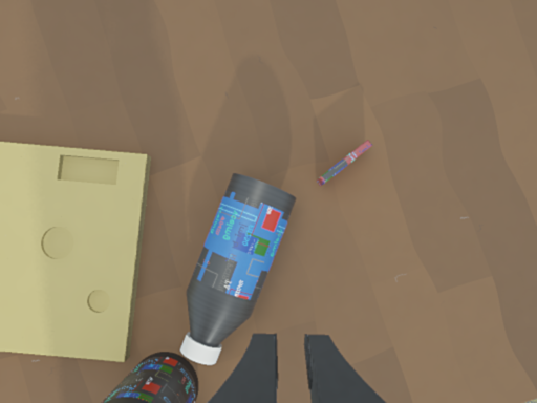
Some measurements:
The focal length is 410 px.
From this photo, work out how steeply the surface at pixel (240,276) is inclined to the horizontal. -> 19 degrees
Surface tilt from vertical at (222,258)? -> 73 degrees
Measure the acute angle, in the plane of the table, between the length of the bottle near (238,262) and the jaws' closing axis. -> 70 degrees
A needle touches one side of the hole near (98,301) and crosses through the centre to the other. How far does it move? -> 1.9 cm
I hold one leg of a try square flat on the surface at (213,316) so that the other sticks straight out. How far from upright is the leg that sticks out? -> 28 degrees
